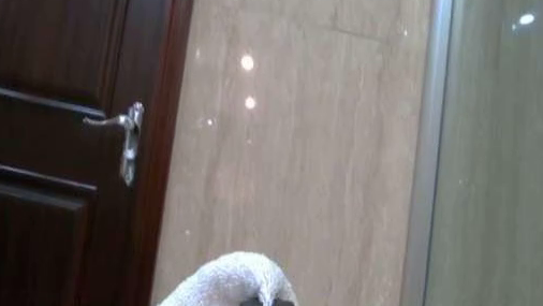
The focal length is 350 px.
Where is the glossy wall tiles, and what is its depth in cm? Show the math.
Pixel: (320, 115)
Endpoints: (178, 113), (416, 139)
Size in the image = sqrt((416 - 178)^2 + (139 - 113)^2) = 239 px
Physical size ≈ 53.6 cm
Depth = focal length * physical size / size in the image = 350 * 53.6 / 239 = 78.5 cm
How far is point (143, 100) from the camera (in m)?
0.867
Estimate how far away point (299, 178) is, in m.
0.766
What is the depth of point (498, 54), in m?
0.747
